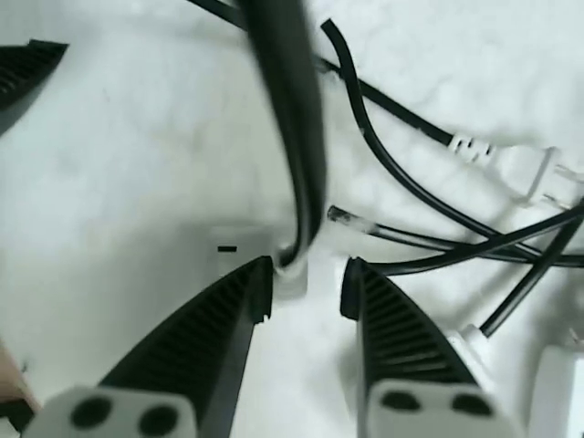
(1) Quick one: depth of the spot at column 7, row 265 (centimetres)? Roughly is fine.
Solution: It's 16 cm away.
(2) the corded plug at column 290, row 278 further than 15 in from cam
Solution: Nope.
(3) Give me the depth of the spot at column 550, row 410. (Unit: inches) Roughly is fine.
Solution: About 6 in from the camera.
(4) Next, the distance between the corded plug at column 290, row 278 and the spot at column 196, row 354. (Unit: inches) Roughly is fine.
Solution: That's roughly 3 in.
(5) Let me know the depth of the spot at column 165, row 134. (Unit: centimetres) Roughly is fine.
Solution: Close to 17 cm.
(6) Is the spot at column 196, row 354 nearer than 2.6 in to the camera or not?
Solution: Nope.
